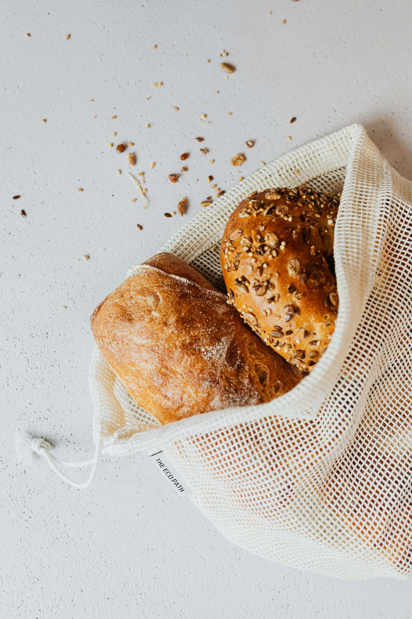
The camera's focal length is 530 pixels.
Input: How far off is the spot at (342, 264) from whoever took this picture? I need it in cm. A rough figure will do. Just the number.
Output: 26
Input: In this picture, how far from the camera is the floured ciabatta loaf at (185, 344)? I need it in cm. A rough figure will do. Just the number.
Output: 27
Input: Distance of the knotted cord end at (29, 447) from the lens? I need it in cm. A rough figure will do. Just the number.
Output: 34
Input: Report the depth value at the drawstring cord at (45, 450). I need it in cm. A rough figure will do. Just the number.
Output: 33
